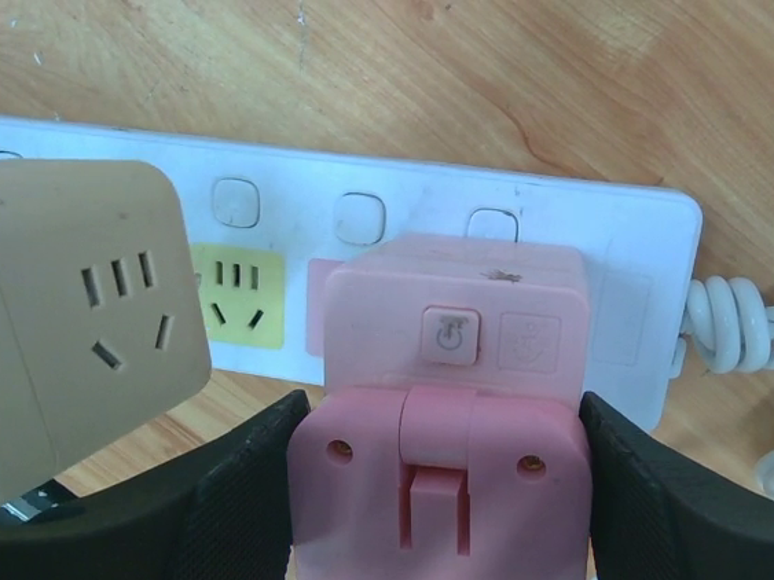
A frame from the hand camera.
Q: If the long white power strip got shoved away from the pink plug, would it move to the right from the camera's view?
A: no
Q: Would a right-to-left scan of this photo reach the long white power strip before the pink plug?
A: no
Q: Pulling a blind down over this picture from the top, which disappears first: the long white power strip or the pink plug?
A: the long white power strip
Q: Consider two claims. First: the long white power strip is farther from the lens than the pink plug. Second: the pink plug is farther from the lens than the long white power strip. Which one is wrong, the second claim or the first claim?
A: the second claim
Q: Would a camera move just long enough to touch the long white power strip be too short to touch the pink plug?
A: no
